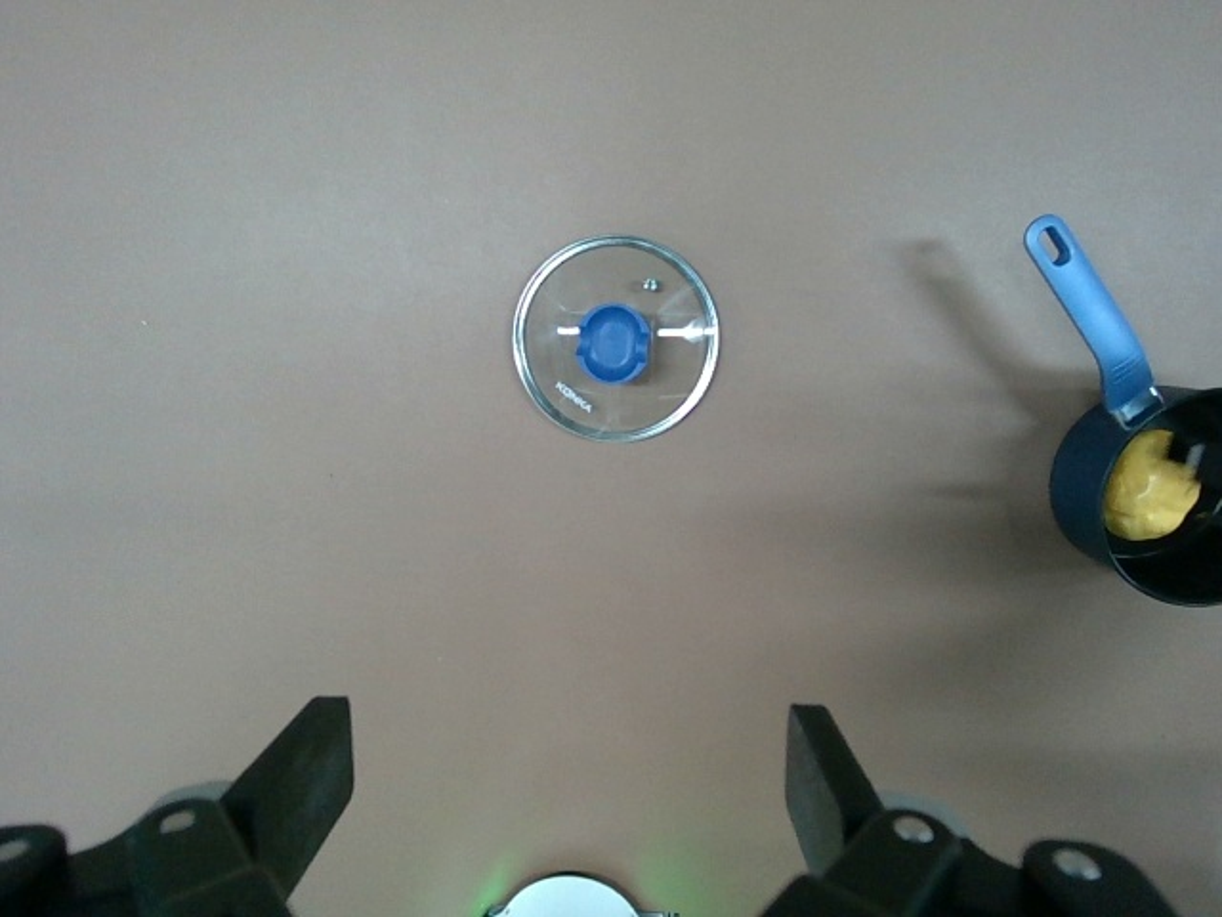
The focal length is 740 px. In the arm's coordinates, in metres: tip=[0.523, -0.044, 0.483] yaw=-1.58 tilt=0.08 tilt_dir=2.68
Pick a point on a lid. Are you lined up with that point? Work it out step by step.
Lid: pixel (615, 342)
Spot straight below the gripper: (625, 448)
Gap right in the image: about -0.004 m
Gap up in the image: about 0.090 m
Image right, in the arm's axes = (cos(yaw), sin(yaw)) = (cos(-1.58), sin(-1.58)) = (-0.009, -1.000)
Image up, in the arm's axes = (-sin(yaw), cos(yaw)) = (1.000, -0.009)
Move = gap right * image right + gap up * image up = -0.004 * (-0.009, -1.000) + 0.090 * (1.000, -0.009) = (0.090, 0.003) m
New position = tip + move = (0.523, -0.044) + (0.090, 0.003) = (0.613, -0.041) m
Length of the move = sqrt(0.090^2 + 0.003^2) = 0.090 m
Lined up (within 0.02 m)? 0.090 >= 0.02, so no
